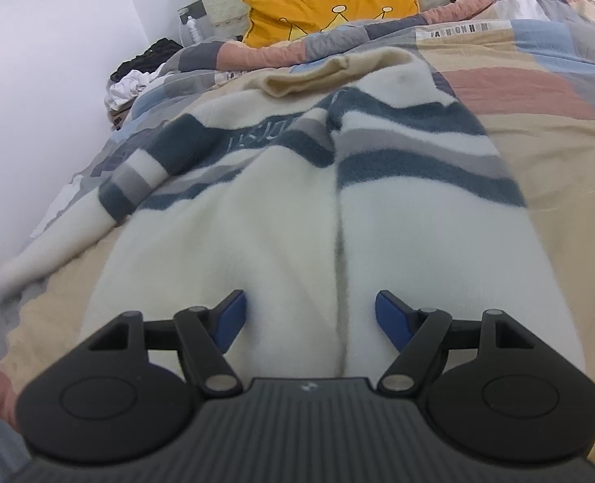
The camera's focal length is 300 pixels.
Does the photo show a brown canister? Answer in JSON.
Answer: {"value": false}
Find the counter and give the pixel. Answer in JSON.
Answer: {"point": null}
Quick one: depth of the yellow pillow? (in cm) Answer in JSON.
Answer: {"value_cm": 77.8}
Could you estimate how far the cream fleece sweater seen at (387, 225) is from the camera? (in cm) Answer in JSON.
Answer: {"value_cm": 19.0}
